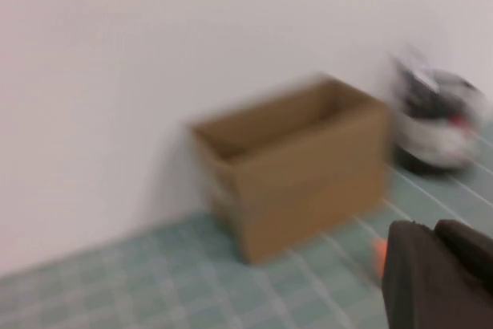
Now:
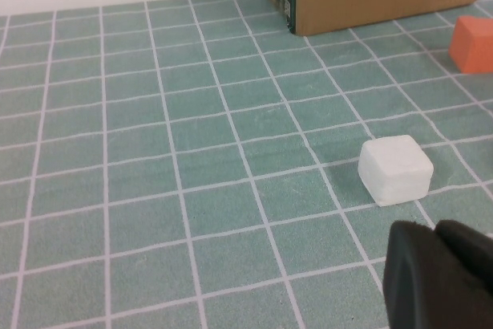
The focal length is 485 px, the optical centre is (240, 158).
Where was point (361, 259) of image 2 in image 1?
out of view
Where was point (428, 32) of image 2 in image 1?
[351, 239]
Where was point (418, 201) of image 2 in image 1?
out of view
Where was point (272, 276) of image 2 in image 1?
out of view
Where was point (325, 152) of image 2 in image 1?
out of view
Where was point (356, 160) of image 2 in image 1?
out of view
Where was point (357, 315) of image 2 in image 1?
out of view
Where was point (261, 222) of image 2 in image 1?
out of view
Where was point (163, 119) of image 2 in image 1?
out of view
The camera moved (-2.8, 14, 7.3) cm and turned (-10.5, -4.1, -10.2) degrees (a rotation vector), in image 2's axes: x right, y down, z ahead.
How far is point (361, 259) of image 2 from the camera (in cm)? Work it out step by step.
Match in image 1: out of view, so can't triangulate
Estimated depth ~ 29.1 cm
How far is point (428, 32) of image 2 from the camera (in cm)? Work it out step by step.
Match in image 1: (351, 239)
Lens distortion: small
Corrected for the turn = (351, 239) rotated by (10.5, 4.1, 10.2) degrees = (377, 172)
Shift in y = 172 - 32 = 140 px
Pixels from centre = 172 - 158 = 14 px
Depth = (focal length * move down - pixels from centre * move ahead) / shift = (485 * 14 - 14 * 7.3) / 140 = (6790 - 102.2) / 140 = 6687.8 / 140 = 47.8 cm
